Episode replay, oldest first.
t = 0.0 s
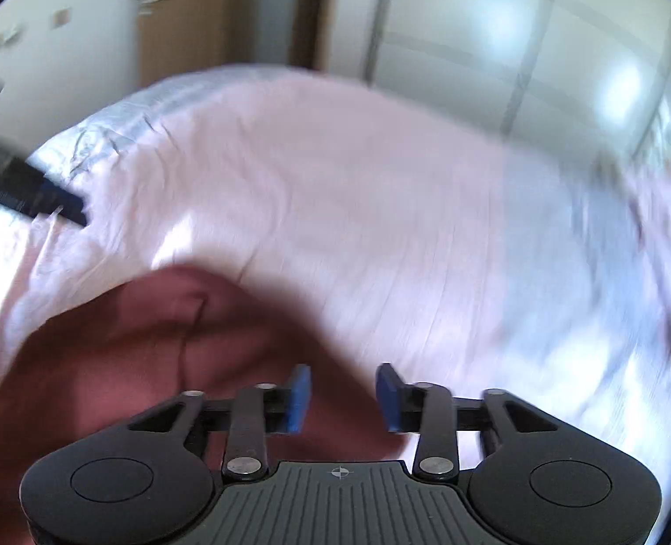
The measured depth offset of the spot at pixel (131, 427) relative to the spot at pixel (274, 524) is 25 millimeters.
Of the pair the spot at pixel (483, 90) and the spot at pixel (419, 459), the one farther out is the spot at pixel (483, 90).
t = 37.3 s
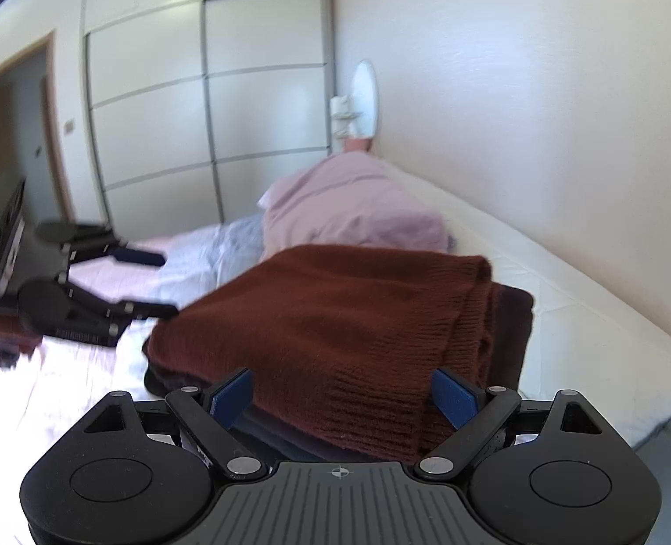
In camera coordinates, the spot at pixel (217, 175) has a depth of 2061 millimeters.
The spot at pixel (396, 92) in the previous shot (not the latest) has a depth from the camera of 1785 millimeters.
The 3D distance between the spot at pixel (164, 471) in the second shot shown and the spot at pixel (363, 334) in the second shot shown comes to 150 millimeters.
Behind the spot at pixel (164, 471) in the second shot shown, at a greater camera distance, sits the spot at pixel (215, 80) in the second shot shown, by 1691 millimeters.
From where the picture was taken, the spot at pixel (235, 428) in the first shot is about 69 millimeters away.
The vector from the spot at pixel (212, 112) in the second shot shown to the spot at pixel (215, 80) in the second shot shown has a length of 225 millimeters.
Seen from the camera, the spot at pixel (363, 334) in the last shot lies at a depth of 190 millimeters.
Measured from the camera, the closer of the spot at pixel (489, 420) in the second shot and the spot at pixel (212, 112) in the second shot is the spot at pixel (489, 420) in the second shot.
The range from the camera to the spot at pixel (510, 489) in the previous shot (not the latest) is 43 millimeters.
